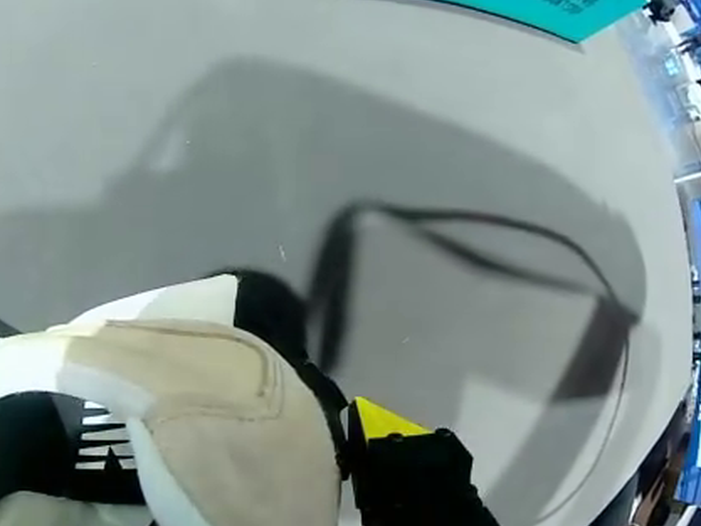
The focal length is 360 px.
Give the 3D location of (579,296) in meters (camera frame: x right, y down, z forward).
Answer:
(0.208, 0.029, 0.274)

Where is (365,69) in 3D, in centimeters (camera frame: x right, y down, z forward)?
(1.2, -13.2, 21.8)

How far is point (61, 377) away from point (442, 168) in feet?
0.77

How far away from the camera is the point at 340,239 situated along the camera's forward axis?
0.20 m

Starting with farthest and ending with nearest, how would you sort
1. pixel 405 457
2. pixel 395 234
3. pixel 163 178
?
1. pixel 395 234
2. pixel 163 178
3. pixel 405 457

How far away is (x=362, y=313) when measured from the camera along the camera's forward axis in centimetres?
20.1

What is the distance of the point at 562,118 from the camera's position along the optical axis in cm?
29.4

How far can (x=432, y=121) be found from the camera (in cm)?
23.2

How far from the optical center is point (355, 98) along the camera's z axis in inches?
8.39

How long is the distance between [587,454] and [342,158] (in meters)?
0.37

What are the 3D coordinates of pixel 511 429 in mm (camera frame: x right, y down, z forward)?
(128, 127, 235)

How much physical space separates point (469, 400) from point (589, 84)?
40.3 centimetres

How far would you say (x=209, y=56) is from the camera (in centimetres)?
18.2

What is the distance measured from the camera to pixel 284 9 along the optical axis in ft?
0.67

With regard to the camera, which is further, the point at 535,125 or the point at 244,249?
the point at 535,125

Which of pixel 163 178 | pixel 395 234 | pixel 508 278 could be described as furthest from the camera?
pixel 508 278

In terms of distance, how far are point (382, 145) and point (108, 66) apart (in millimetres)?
184

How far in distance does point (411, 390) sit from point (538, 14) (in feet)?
1.28

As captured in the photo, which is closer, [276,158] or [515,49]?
[276,158]

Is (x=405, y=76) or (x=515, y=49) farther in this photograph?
(x=515, y=49)

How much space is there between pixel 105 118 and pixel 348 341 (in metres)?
0.19

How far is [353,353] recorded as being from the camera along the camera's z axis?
0.20 m

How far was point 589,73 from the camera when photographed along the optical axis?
34.0 cm
